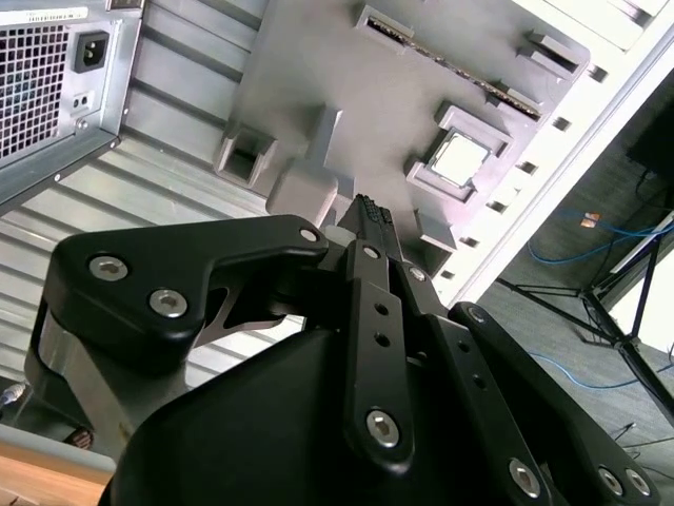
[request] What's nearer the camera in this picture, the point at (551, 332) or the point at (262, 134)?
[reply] Looks like the point at (262, 134).
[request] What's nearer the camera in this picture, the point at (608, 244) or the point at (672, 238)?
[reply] Looks like the point at (672, 238).
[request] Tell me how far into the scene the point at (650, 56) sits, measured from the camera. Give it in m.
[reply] Depth: 0.296 m.
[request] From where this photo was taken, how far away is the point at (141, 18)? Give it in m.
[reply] It's roughly 0.292 m from the lens.
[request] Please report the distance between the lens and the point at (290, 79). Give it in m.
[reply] About 0.308 m.
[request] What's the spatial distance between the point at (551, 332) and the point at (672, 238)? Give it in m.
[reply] Looks like 0.525 m.
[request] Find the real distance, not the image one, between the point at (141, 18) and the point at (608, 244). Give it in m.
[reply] Close to 1.469 m.
